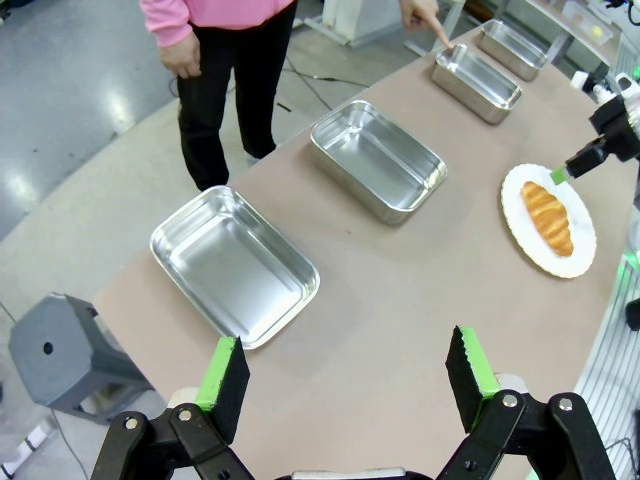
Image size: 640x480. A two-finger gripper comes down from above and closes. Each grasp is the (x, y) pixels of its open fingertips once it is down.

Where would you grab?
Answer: [[173, 303], [204, 286]]

